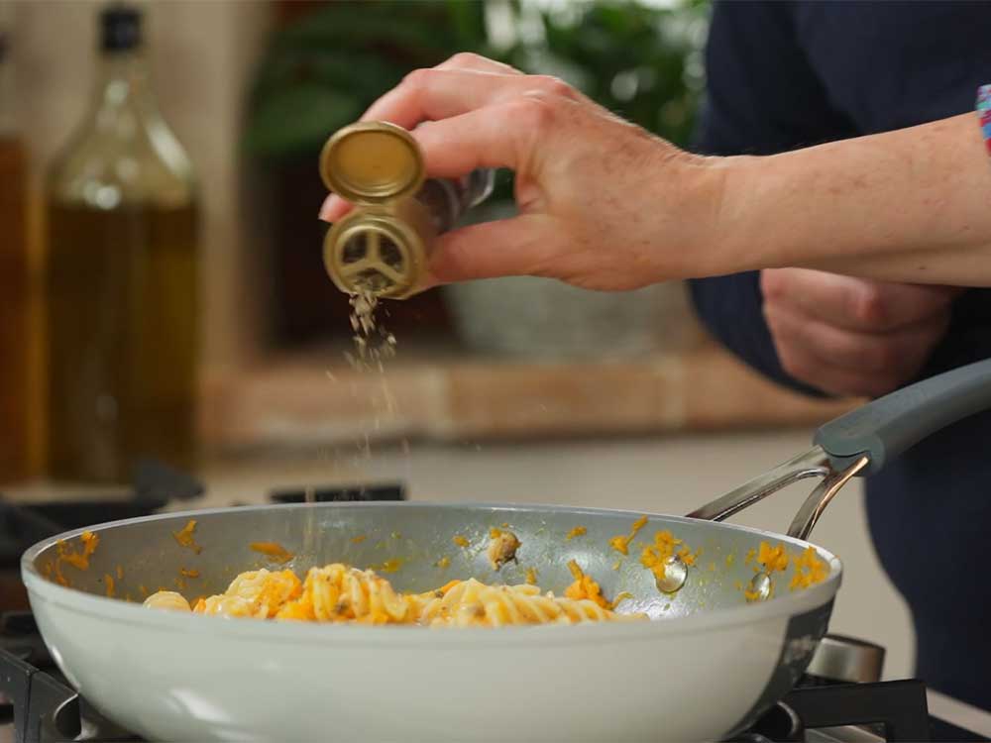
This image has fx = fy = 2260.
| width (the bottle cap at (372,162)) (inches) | 1.6 |
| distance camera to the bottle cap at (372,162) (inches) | 35.4 |
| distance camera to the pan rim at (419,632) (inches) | 28.7 |
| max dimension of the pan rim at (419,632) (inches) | 10.4 |
